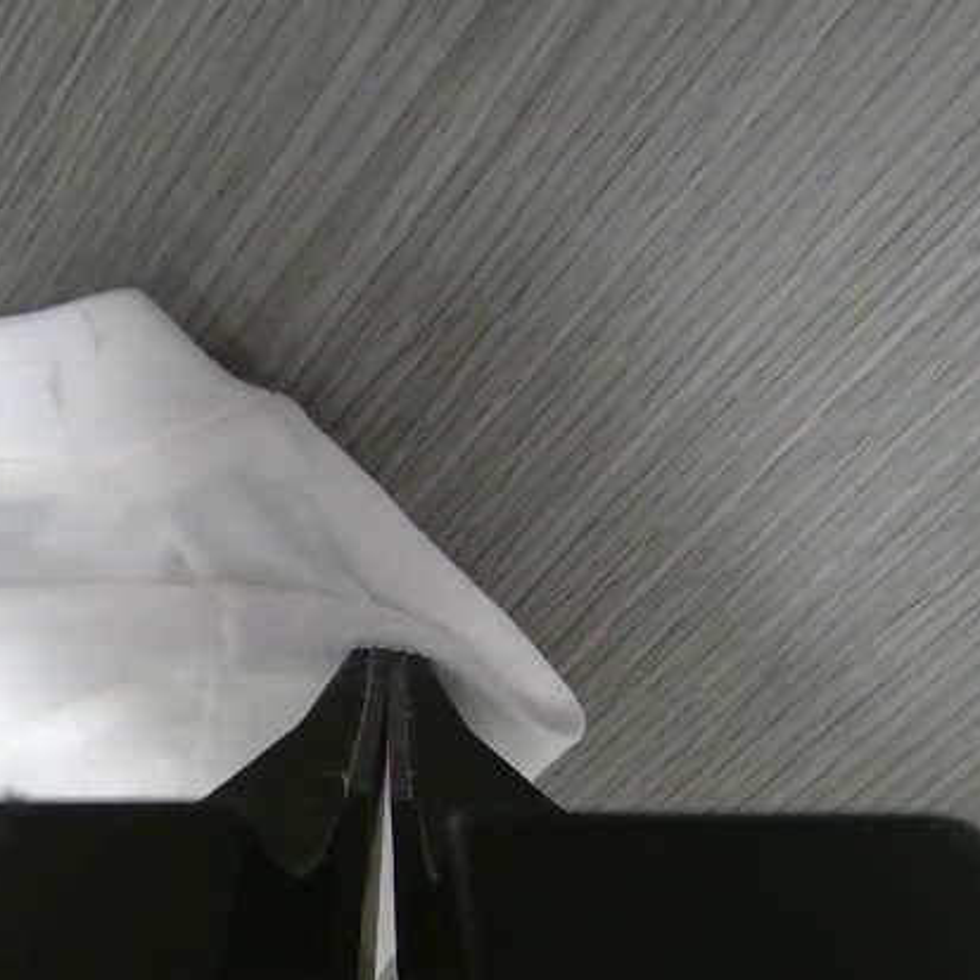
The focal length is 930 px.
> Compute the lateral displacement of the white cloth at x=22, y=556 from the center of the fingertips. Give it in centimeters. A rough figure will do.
left by 6cm
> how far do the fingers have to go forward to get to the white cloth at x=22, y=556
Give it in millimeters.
20mm
